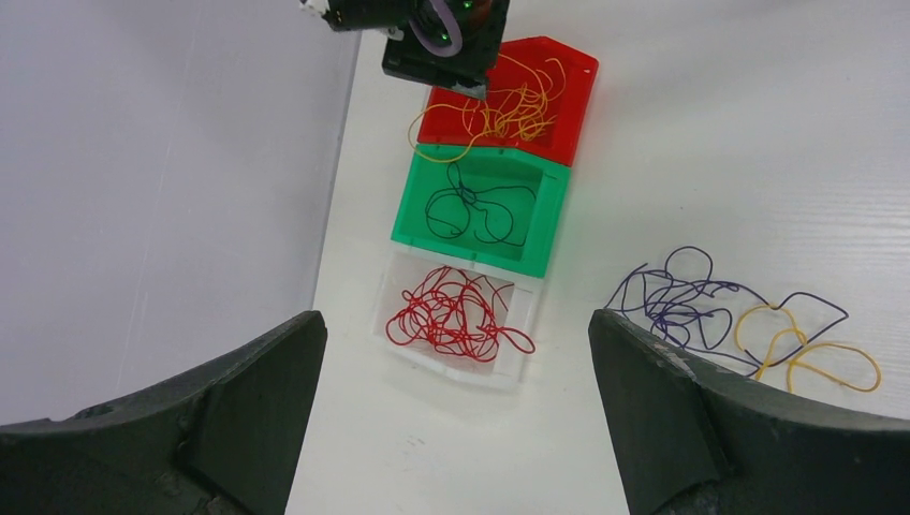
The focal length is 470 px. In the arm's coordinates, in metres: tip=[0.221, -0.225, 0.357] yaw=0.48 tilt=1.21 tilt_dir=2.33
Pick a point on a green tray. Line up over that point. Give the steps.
Green tray: pixel (482, 204)
Going straight down, the gripper lands at: (687, 349)
Gap right in the image: about -0.212 m
Gap up in the image: about 0.182 m
Image right, in the arm's axes = (cos(yaw), sin(yaw)) = (cos(0.48), sin(0.48)) = (0.887, 0.462)
Image up, in the arm's axes = (-sin(yaw), cos(yaw)) = (-0.462, 0.887)
Move = gap right * image right + gap up * image up = -0.212 * (0.887, 0.462) + 0.182 * (-0.462, 0.887) = (-0.272, 0.063) m
Goal = tip + move = (0.221, -0.225) + (-0.272, 0.063) = (-0.051, -0.162) m
Distance to move = sqrt((-0.272)^2 + 0.063^2) = 0.279 m
Lined up before moving (within 0.02 m)? 0.279 >= 0.02, so no
